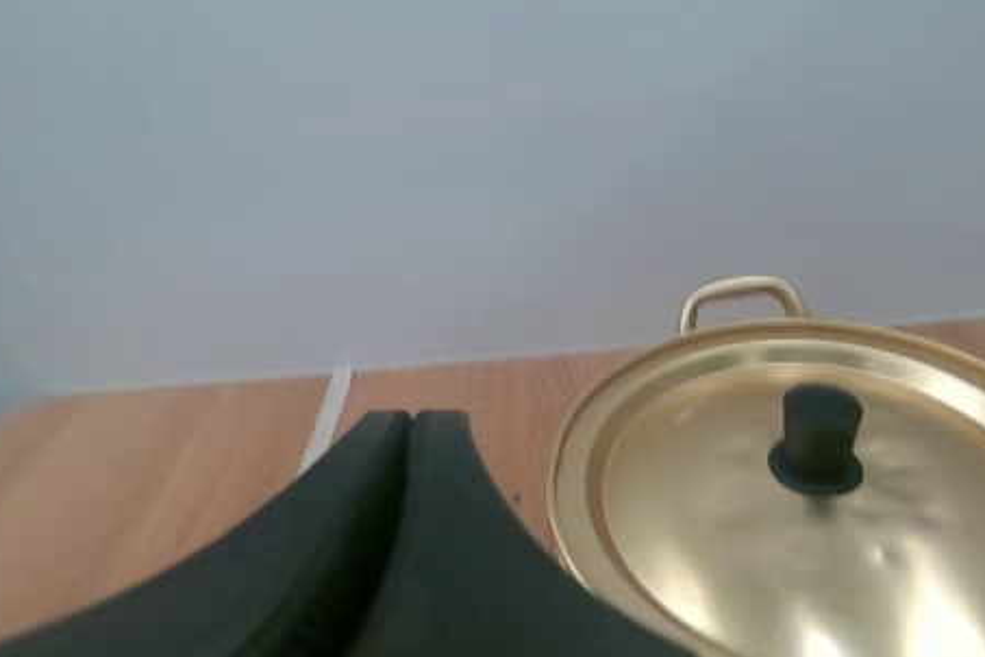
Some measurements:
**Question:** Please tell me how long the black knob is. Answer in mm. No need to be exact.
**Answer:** 33 mm

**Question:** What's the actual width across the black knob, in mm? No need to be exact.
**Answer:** 22 mm

